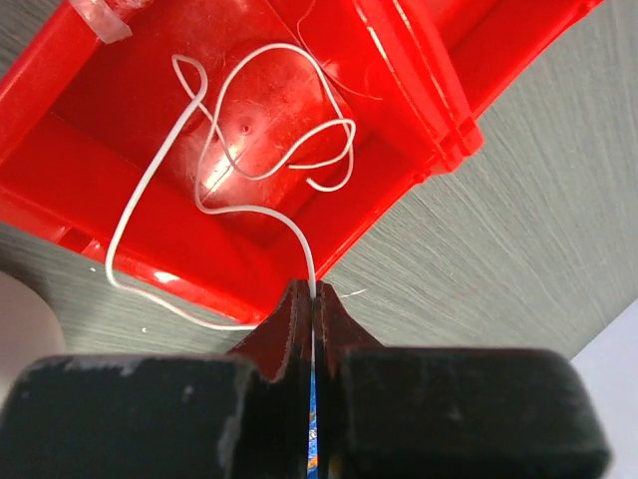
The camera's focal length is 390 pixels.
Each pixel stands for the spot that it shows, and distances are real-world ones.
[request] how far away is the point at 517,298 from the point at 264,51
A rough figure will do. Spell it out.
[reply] seventeen inches
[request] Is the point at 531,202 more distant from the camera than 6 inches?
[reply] yes
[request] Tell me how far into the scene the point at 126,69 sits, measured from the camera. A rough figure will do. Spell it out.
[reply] six inches
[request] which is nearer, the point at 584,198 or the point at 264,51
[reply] the point at 264,51
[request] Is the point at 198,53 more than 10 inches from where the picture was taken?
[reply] no
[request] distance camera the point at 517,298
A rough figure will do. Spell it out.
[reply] nineteen inches
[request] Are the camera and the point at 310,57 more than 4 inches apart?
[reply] yes
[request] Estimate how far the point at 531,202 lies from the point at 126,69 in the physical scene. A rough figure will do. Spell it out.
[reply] fourteen inches
